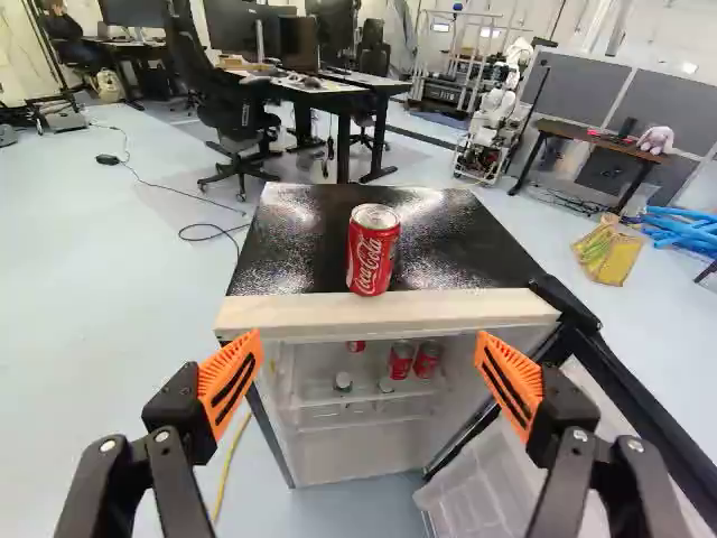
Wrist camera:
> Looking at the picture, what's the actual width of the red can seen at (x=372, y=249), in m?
around 0.052 m
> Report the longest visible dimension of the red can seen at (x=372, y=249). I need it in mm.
around 108 mm
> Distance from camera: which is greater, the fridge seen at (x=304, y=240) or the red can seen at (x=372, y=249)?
the fridge
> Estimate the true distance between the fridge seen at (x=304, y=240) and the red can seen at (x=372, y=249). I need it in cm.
around 17.1 cm
